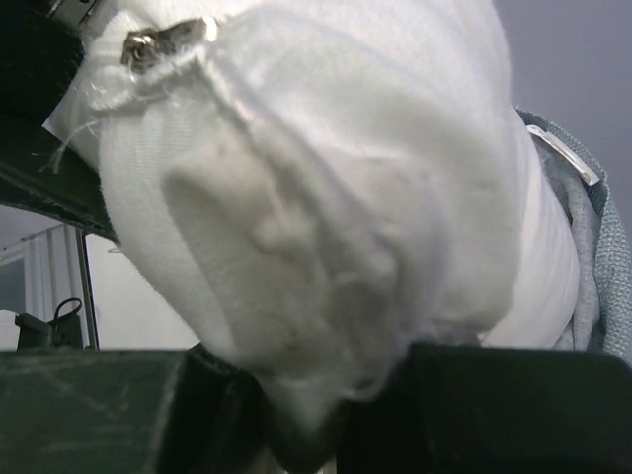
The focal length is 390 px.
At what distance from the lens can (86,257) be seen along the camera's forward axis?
65.7cm

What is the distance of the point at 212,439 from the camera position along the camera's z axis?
31 millimetres

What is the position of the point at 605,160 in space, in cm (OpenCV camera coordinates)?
(38.9, -9.8, 51.0)

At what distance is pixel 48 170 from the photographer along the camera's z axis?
5.14 inches

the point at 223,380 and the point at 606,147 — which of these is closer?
the point at 223,380

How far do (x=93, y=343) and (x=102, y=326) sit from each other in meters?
0.026

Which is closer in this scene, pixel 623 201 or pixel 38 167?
pixel 38 167

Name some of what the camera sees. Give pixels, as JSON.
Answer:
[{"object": "small tag", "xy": [563, 152]}, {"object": "pillow", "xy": [326, 296]}]

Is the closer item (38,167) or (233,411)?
(233,411)

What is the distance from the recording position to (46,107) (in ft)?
0.448

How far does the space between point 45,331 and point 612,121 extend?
32.53 inches

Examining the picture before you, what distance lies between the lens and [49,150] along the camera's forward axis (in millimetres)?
136

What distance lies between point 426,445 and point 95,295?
0.691m

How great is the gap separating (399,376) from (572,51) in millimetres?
619

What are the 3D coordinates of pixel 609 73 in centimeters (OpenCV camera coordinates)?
(35.9, -19.4, 46.5)

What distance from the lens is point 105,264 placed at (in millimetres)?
648

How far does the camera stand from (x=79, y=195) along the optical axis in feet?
0.441

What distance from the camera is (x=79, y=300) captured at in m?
0.606
